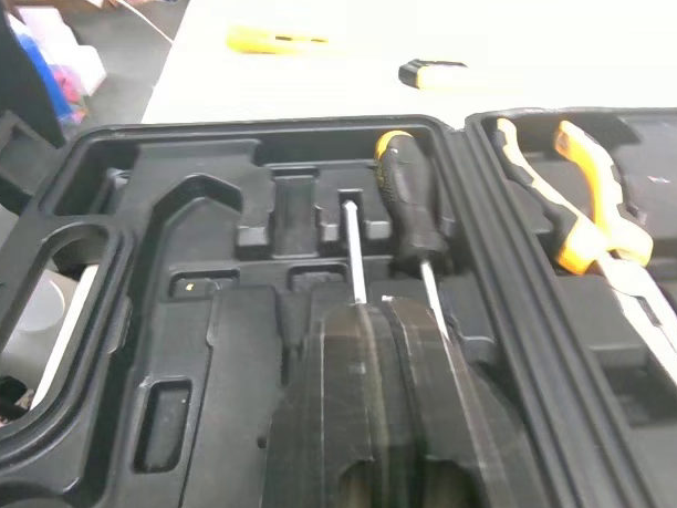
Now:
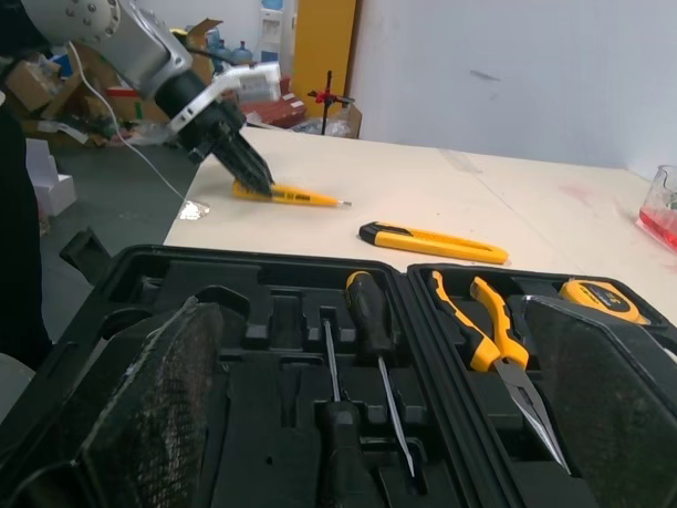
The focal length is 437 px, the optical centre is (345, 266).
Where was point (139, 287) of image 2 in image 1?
[110, 184]
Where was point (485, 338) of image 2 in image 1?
[582, 219]
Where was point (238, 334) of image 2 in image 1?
[231, 240]
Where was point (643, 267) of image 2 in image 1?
out of view
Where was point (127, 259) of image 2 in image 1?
[80, 150]
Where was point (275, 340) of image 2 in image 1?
[283, 242]
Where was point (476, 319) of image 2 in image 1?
[567, 190]
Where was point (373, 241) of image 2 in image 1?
[416, 84]
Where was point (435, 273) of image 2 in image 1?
[502, 123]
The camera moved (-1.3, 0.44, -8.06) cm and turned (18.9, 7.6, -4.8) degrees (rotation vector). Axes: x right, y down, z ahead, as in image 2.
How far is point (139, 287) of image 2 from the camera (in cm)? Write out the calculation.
Same point in image 1: (110, 184)
Lens distortion: small
With the camera's turn undone = (110, 184) rotated by (-18.9, -7.6, 4.8) degrees = (36, 305)
Parallax in x = 36 − 139 = -103 px
Pixels from centre = 36 − 345 = -309 px
Depth = (focal length × move right − pixels from centre × move ahead) / parallax = (437 × (-1.3) − (-309) × (-8.06)) / (-103) = (-568.1 − 2490.54) / (-103) = -3058.64 / (-103) = 29.7 cm
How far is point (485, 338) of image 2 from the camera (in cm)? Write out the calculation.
Same point in image 1: (582, 219)
Lens distortion: small
With the camera's turn undone = (582, 219) rotated by (-18.9, -7.6, 4.8) degrees = (513, 381)
Parallax in y = 381 − 338 = 43 px
Pixels from centre = 381 − 266 = 115 px
Depth = (focal length × move down − pixels from centre × move ahead) / parallax = (437 × 0.44 − 115 × (-8.06)) / 43 = (192.28 − (-926.9)) / 43 = 1119.18 / 43 = 26.0 cm
